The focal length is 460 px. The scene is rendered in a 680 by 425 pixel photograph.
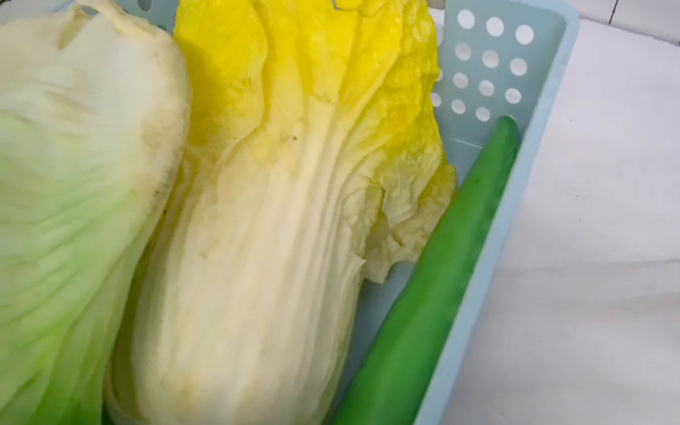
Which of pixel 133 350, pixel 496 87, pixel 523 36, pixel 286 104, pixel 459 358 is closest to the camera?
pixel 459 358

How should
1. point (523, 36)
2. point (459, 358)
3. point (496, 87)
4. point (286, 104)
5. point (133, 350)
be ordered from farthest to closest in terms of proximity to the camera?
1. point (496, 87)
2. point (523, 36)
3. point (286, 104)
4. point (133, 350)
5. point (459, 358)

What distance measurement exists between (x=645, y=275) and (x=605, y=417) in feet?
0.247

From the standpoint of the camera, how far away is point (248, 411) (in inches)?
4.98

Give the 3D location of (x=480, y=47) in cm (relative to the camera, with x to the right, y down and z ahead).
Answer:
(6.8, -7.3, 21.5)

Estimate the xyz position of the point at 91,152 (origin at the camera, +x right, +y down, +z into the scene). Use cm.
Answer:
(-6.6, -1.4, 13.9)

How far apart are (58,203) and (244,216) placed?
4.6 cm

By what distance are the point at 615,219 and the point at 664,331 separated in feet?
0.204

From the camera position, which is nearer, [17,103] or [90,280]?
[90,280]

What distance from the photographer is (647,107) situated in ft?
0.918

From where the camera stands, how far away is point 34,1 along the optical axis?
0.234m

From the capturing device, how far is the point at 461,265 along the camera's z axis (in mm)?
165

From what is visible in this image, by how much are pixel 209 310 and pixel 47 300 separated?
37mm

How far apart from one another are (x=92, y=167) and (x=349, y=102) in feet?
0.262

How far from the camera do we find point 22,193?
13.4 centimetres

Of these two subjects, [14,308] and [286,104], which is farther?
[286,104]

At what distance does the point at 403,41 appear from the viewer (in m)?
0.187

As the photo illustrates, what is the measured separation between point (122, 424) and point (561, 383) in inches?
6.42

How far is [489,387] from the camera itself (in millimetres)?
185

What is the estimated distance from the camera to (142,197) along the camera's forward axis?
0.133 metres

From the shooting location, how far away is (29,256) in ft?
0.420

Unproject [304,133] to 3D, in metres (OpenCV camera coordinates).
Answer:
(-0.010, -0.024, 0.160)

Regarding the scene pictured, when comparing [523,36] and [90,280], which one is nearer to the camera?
[90,280]
